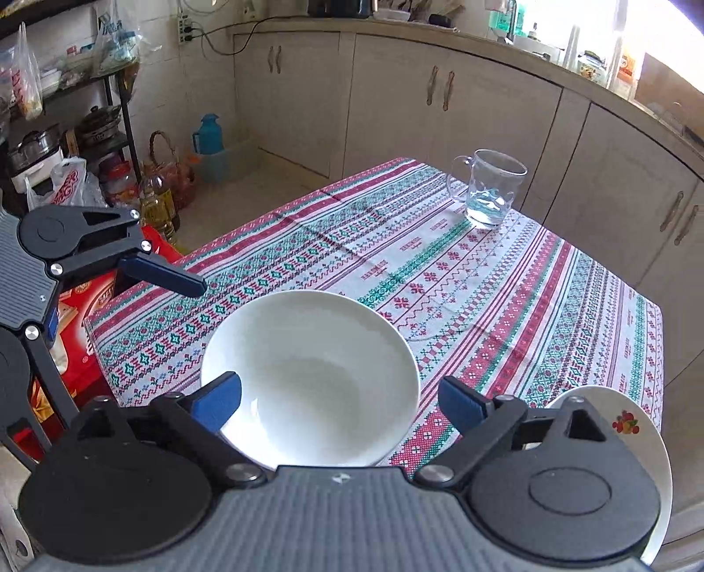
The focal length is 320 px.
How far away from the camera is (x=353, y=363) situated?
17.4 cm

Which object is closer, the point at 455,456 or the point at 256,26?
the point at 455,456

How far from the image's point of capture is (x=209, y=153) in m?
1.41

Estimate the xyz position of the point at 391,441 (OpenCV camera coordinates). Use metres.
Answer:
(0.023, 0.063, 0.138)

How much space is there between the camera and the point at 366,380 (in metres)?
0.17

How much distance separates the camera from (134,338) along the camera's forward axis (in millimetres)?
267

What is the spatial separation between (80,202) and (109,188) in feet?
0.95

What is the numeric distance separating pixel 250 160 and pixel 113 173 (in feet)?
2.45

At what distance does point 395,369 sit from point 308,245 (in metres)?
0.24

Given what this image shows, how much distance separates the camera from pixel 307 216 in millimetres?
412

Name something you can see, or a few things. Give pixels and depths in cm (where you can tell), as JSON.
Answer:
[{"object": "plate", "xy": [637, 440]}, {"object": "mug", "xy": [493, 194], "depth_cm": 38.8}, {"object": "top bowl", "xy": [307, 378], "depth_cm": 17.3}]

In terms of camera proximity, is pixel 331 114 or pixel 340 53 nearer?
pixel 340 53

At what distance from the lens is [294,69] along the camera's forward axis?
1163mm

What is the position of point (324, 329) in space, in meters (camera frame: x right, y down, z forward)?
(-0.009, 0.015, 0.179)

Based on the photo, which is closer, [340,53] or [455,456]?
[455,456]

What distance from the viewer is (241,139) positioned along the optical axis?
164.4 centimetres

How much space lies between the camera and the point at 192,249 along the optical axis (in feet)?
3.88

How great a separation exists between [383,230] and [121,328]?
12.78 inches
